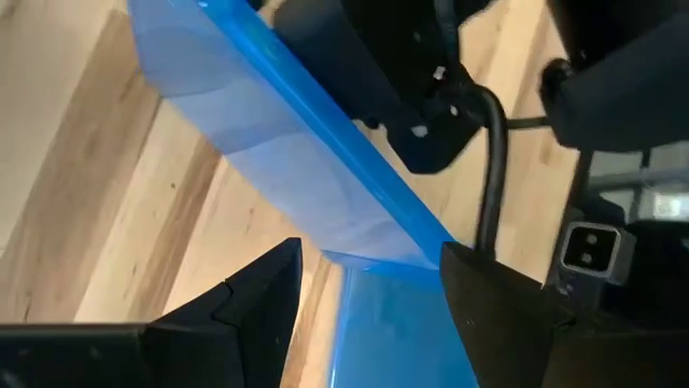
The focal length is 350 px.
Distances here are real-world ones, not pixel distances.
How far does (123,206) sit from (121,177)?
1.7 cm

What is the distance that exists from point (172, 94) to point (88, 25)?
0.065 m

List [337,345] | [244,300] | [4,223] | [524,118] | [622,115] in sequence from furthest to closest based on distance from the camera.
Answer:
[524,118], [337,345], [4,223], [622,115], [244,300]

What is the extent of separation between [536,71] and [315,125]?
304 mm

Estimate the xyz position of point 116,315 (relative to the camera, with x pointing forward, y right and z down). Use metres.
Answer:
(0.203, -0.135, 0.069)

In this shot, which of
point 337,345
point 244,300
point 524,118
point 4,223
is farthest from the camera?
point 524,118

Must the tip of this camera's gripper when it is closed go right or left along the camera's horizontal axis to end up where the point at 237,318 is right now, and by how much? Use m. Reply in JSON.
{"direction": "left", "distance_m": 0.029}

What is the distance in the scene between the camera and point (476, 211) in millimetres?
299

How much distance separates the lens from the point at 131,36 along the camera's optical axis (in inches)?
7.95

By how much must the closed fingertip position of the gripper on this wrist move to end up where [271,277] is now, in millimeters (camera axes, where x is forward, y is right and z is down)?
(-33, -27, -1)

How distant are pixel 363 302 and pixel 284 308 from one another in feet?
0.577

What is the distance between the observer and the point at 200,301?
66 mm

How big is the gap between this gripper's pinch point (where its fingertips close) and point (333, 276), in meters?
0.149

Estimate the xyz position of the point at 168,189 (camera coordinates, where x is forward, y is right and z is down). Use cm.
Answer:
(21.1, -10.9, -0.5)

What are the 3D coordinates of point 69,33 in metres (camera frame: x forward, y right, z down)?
(0.191, -0.154, -0.091)

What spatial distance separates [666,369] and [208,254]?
21.9 cm

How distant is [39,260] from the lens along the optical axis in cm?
18.9

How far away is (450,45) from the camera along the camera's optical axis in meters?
0.117

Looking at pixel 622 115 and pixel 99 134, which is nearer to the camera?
pixel 622 115

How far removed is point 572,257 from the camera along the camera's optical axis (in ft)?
1.058

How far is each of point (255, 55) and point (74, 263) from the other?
178mm

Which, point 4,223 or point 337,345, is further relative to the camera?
point 337,345

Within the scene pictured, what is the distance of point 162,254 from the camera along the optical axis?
211 mm

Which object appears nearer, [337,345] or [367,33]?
[367,33]

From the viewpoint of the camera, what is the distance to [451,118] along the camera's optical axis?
0.150m

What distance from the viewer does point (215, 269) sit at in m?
0.222

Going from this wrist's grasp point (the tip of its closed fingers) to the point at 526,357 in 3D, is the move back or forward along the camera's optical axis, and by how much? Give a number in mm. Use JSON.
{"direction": "back", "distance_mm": 42}
